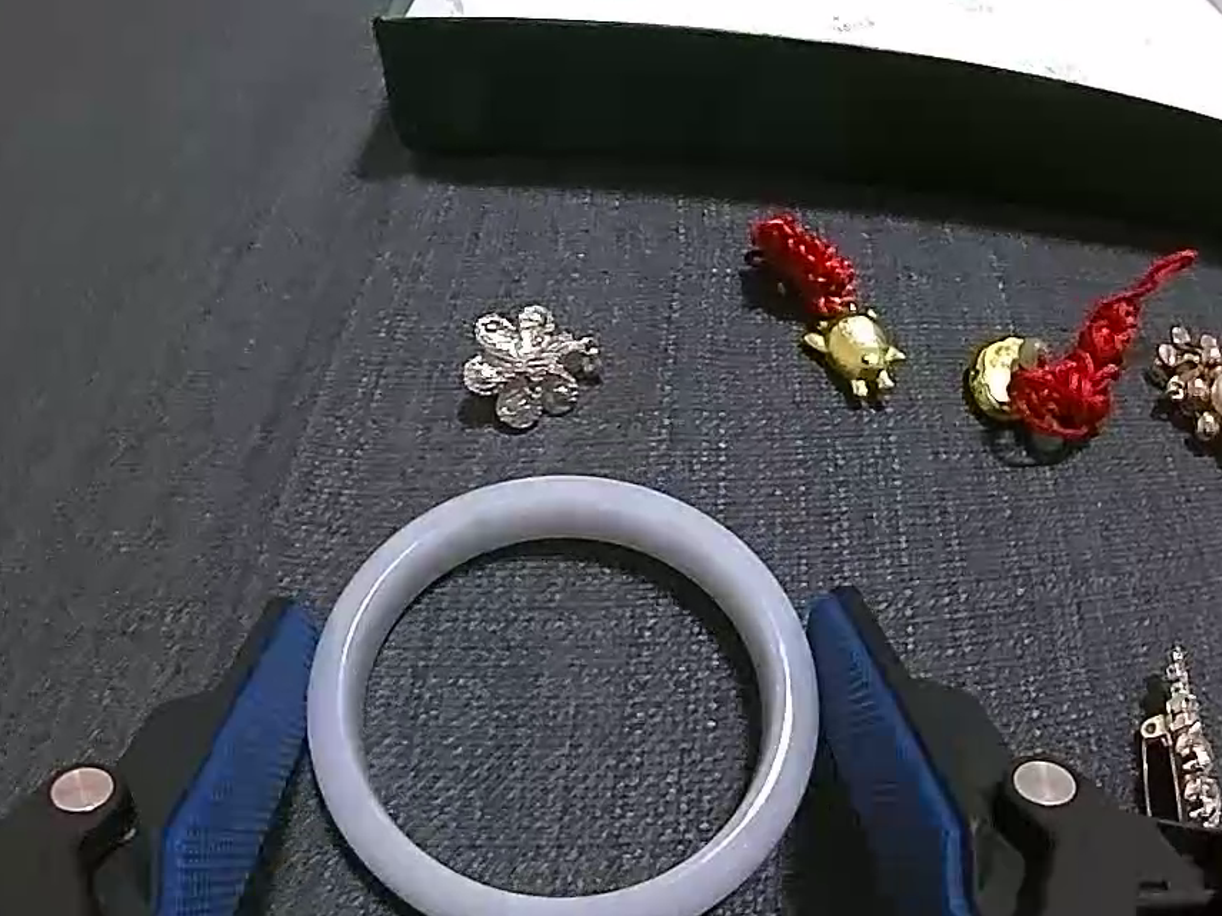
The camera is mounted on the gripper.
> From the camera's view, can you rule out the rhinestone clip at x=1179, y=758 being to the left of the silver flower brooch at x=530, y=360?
yes
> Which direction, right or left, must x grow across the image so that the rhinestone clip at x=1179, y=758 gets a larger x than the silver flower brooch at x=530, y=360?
right
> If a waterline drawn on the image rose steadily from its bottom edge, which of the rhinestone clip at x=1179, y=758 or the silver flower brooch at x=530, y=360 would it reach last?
the silver flower brooch
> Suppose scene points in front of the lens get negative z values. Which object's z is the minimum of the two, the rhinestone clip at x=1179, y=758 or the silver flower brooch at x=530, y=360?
the silver flower brooch
